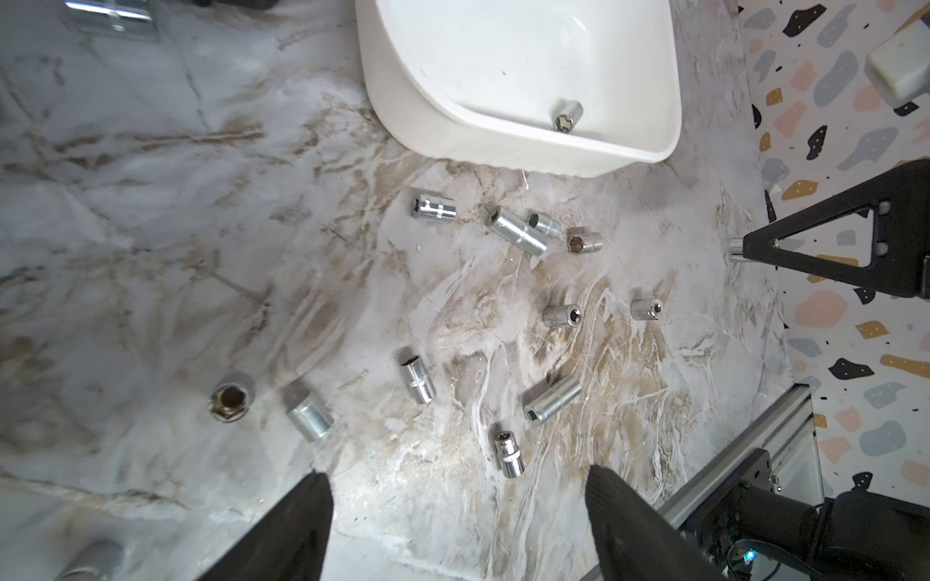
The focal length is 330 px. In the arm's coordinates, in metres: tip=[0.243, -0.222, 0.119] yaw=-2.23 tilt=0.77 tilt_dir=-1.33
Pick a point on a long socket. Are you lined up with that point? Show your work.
Long socket: pixel (563, 392)
Where the gripper would land, going straight down: (363, 415)
Error right in the image ≈ 0.146 m
Error up in the image ≈ 0.003 m
Image right, in the arm's axes = (cos(yaw), sin(yaw)) = (cos(-2.23), sin(-2.23)) = (-0.612, -0.790)
Image up, in the arm's axes = (-sin(yaw), cos(yaw)) = (0.790, -0.612)
Move = error right × image right + error up × image up = 0.146 × (-0.612, -0.790) + 0.003 × (0.790, -0.612) = (-0.087, -0.117) m
New position = tip + move = (0.243, -0.222) + (-0.087, -0.117) = (0.156, -0.339) m
Distance to move = √((-0.087)² + (-0.117)²) = 0.146 m
Lined up (within 0.02 m)? 0.146 ≥ 0.02, so no
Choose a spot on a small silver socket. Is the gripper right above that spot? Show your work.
Small silver socket: pixel (563, 315)
Where the gripper would land, going straight down: (363, 415)
Error right in the image ≈ 0.140 m
Error up in the image ≈ 0.056 m
Image right, in the arm's axes = (cos(yaw), sin(yaw)) = (cos(-2.23), sin(-2.23)) = (-0.612, -0.790)
Image up, in the arm's axes = (-sin(yaw), cos(yaw)) = (0.790, -0.612)
Move = error right × image right + error up × image up = 0.140 × (-0.612, -0.790) + 0.056 × (0.790, -0.612) = (-0.041, -0.145) m
New position = tip + move = (0.243, -0.222) + (-0.041, -0.145) = (0.202, -0.367) m
Distance to move = √((-0.041)² + (-0.145)²) = 0.151 m
Lined up (within 0.02 m)? 0.151 ≥ 0.02, so no
